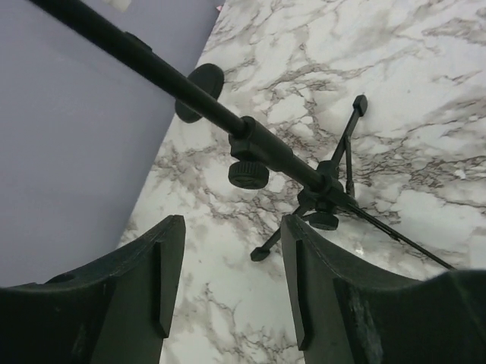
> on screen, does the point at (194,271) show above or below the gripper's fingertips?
In the image, the point at (194,271) is below the gripper's fingertips.
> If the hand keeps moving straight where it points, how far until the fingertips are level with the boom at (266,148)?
Still 38 millimetres.
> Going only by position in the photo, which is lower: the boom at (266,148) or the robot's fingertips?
In the photo, the robot's fingertips appear lower than the boom at (266,148).
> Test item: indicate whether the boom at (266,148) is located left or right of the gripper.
Going by the photo, right.
